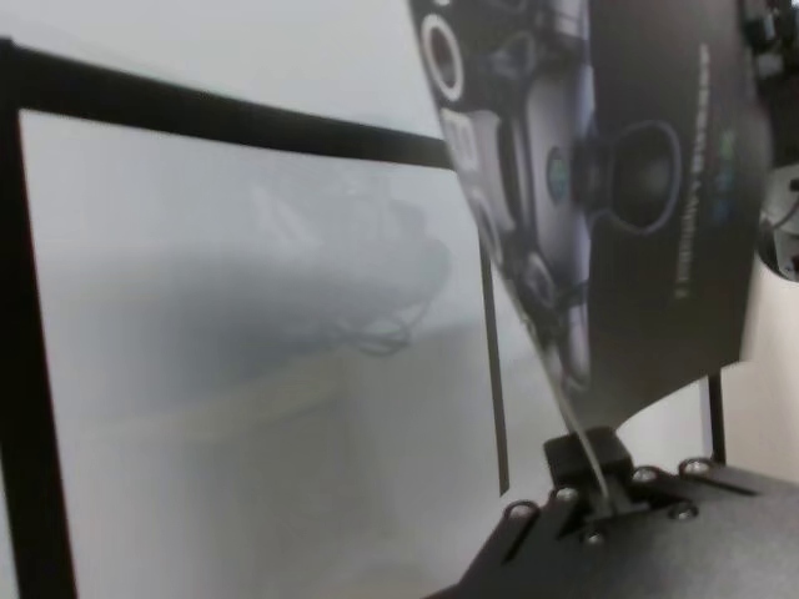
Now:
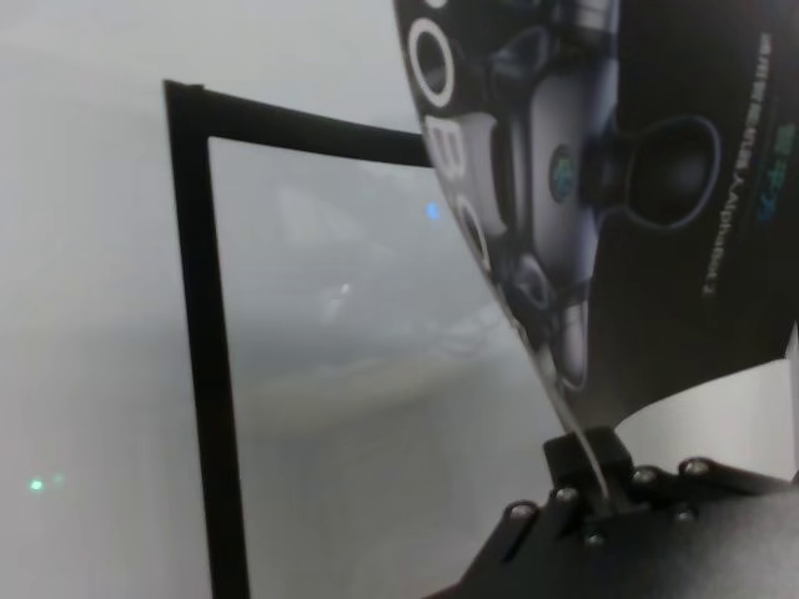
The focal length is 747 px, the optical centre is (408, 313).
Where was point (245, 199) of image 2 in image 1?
[77, 197]
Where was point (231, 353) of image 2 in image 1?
[60, 410]
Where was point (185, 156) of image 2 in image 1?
out of view
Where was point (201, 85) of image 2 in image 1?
[11, 39]
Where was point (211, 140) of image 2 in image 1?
[22, 113]
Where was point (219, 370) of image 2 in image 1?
[41, 434]
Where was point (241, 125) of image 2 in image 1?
[70, 97]
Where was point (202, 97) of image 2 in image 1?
[9, 58]
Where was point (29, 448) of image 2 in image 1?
out of view
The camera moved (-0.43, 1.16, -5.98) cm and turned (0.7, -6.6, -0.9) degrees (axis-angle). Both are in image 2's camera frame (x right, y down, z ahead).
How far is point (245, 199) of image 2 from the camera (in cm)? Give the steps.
In image 1: (77, 197)
Lens distortion: small
With the camera's turn undone = (77, 197) rotated by (-0.7, 6.6, 0.9) degrees = (178, 207)
Disparity in x = 178 - 245 = -67 px
Pixels from centre = 178 - 408 = -230 px
Depth = (focal length * move right - pixels from centre * move ahead) / disparity = (747 * (-0.43) - (-230) * (-5.98)) / (-67) = (-321.21 - 1375.4) / (-67) = -1696.61 / (-67) = 25.3 cm
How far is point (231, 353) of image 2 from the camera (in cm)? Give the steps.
In image 1: (60, 410)
Lens distortion: small
With the camera's turn undone = (60, 410) rotated by (-0.7, 6.6, 0.9) degrees = (158, 410)
Disparity in x = 158 - 231 = -73 px
Pixels from centre = 158 - 408 = -250 px
Depth = (focal length * move right - pixels from centre * move ahead) / disparity = (747 * (-0.43) - (-250) * (-5.98)) / (-73) = (-321.21 - 1495) / (-73) = -1816.21 / (-73) = 24.9 cm
